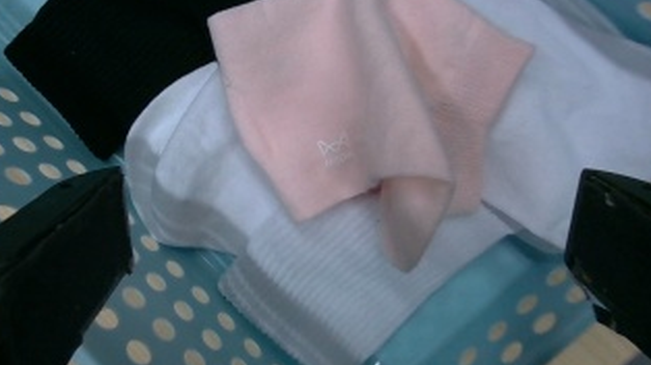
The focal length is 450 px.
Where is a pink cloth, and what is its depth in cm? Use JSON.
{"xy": [372, 71], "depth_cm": 14.2}
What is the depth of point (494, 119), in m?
0.155
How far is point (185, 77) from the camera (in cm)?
19.6
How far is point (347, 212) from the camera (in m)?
0.179
